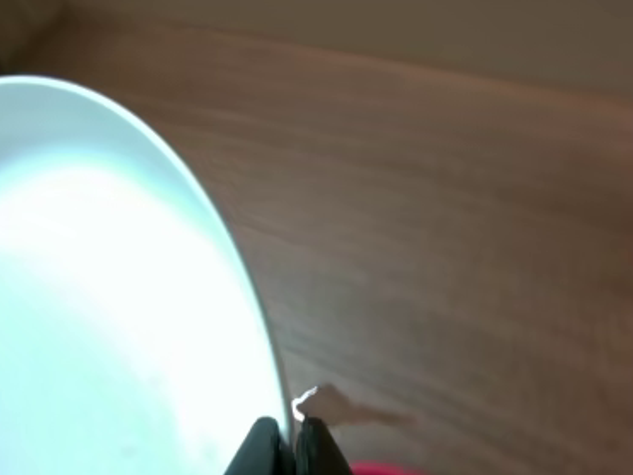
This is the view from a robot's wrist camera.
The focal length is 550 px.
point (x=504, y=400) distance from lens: 268 mm
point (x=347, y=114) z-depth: 408 mm
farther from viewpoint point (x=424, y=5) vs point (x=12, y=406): Point (x=424, y=5)
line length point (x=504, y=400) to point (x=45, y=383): 207 mm
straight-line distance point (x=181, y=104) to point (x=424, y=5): 217 mm
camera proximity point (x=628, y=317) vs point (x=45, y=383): Point (x=45, y=383)
